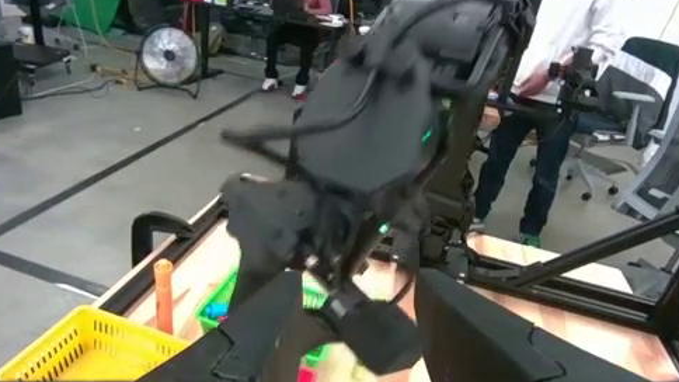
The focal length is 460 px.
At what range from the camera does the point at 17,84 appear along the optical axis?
3.114 m

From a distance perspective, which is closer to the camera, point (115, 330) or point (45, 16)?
point (115, 330)

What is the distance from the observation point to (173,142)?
10.349ft

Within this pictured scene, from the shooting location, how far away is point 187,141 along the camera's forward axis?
3.211 m

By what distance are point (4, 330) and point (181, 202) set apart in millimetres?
1085

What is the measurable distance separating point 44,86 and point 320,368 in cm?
412.2

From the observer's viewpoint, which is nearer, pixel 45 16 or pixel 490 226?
pixel 490 226

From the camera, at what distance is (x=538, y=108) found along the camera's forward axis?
1.892 metres

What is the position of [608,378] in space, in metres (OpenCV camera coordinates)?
(0.035, 0.024, 0.059)

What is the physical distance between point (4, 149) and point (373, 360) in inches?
126.05

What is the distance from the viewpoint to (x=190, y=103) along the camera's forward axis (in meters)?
3.929

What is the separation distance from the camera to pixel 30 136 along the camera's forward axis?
2.890 metres

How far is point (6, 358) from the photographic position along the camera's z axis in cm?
140.5

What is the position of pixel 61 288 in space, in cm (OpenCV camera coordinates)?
(-110.4, 38.6, 172.8)

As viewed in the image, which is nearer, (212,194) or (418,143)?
(418,143)

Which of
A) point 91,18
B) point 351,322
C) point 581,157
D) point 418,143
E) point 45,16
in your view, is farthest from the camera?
point 91,18

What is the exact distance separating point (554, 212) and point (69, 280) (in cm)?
276.4

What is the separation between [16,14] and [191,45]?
1.521m

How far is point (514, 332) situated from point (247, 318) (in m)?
0.044

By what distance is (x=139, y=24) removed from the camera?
16.412ft

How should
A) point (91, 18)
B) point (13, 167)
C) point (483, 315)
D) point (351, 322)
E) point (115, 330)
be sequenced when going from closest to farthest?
point (483, 315) → point (351, 322) → point (115, 330) → point (13, 167) → point (91, 18)

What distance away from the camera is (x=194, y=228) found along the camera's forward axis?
2.362ft

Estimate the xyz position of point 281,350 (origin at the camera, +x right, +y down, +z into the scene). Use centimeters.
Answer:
(-1.0, 2.7, 7.5)
